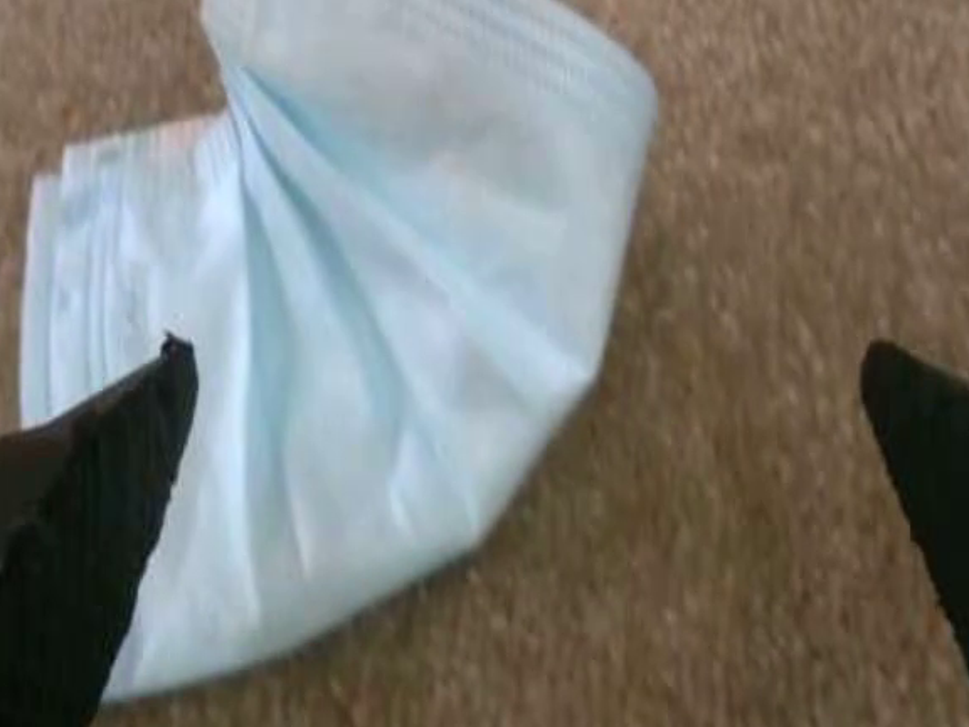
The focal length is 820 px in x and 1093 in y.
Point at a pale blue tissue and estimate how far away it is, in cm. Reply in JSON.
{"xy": [365, 325], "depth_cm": 14.5}
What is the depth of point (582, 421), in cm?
15.2
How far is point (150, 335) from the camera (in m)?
0.15
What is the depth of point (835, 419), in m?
0.15
